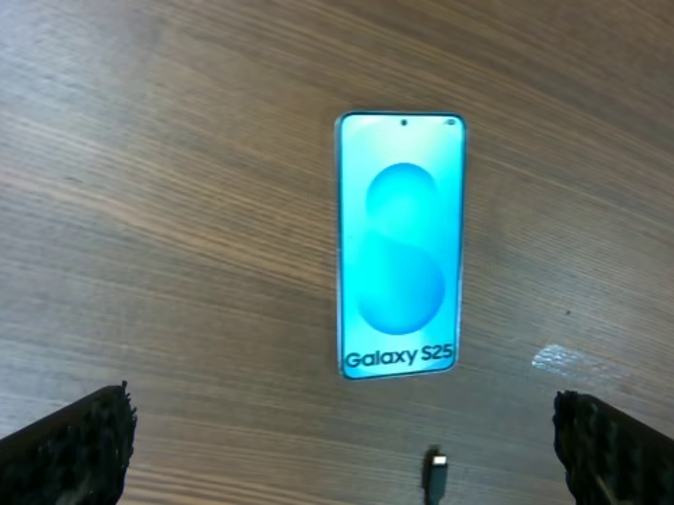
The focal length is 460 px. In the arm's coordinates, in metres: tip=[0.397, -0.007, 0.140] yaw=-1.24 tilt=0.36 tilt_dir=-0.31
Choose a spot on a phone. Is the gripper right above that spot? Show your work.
Phone: pixel (400, 147)
Going straight down, the gripper lands at: (287, 269)
Offset right in the picture: about 0.058 m
Offset up in the picture: about 0.064 m
Picture right, in the arm's axes = (cos(yaw), sin(yaw)) = (cos(-1.24), sin(-1.24)) = (0.325, -0.946)
Picture up, in the arm's axes = (-sin(yaw), cos(yaw)) = (0.946, 0.325)
Move = offset right * picture right + offset up * picture up = 0.058 * (0.325, -0.946) + 0.064 * (0.946, 0.325) = (0.079, -0.034) m
New position = tip + move = (0.397, -0.007) + (0.079, -0.034) = (0.476, -0.041) m
Length of the move = sqrt(0.079^2 + (-0.034)^2) = 0.086 m
Lined up (within 0.02 m)? 0.086 >= 0.02, so no
